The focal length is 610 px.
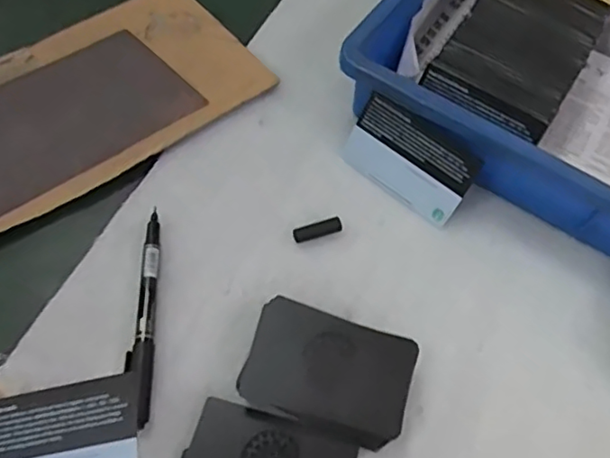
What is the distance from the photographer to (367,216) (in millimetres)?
393

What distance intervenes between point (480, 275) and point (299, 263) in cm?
11.4

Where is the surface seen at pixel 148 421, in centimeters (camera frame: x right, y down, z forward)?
(-8.3, 10.2, 32.1)

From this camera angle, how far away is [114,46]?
44.0 centimetres

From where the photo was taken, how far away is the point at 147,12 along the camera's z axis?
457 mm

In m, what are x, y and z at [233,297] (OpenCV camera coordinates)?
(-0.043, 0.041, 0.365)

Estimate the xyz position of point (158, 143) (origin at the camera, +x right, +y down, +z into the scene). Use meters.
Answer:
(-0.098, -0.057, 0.405)

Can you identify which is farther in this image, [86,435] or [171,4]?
[171,4]

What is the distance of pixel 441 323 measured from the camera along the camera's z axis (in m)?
0.370

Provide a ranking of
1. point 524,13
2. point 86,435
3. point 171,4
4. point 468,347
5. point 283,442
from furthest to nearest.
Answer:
point 171,4 → point 524,13 → point 468,347 → point 283,442 → point 86,435

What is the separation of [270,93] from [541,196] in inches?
7.71

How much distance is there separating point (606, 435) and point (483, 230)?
13.7 cm

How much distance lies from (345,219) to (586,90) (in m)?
0.219

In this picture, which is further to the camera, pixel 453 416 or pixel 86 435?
pixel 453 416

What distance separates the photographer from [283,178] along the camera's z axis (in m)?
0.401

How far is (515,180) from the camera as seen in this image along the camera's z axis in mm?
375

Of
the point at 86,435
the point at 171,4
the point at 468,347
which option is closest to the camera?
the point at 86,435

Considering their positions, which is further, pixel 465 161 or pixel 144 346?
pixel 465 161

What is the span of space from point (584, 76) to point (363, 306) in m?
0.257

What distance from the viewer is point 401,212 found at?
0.397m

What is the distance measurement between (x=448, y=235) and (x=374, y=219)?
4.9 cm

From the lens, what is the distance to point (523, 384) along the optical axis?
0.352 m

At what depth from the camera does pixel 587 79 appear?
461mm
